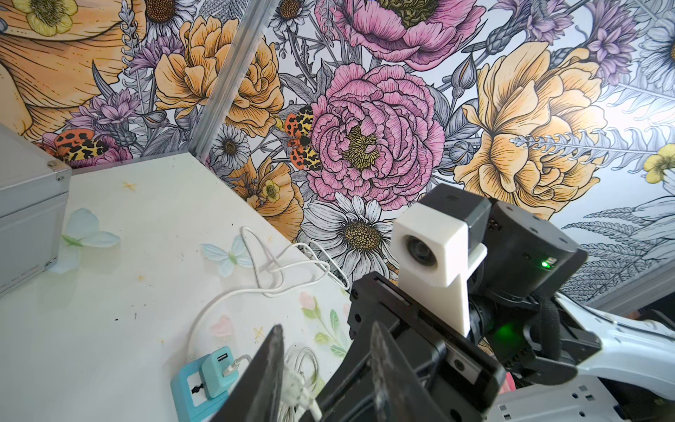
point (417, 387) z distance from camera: 0.066m
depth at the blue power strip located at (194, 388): 0.299m
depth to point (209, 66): 0.561m
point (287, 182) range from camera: 0.685m
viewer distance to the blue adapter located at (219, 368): 0.291m
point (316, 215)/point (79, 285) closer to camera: Point (79, 285)
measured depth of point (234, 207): 0.618m
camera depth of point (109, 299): 0.334m
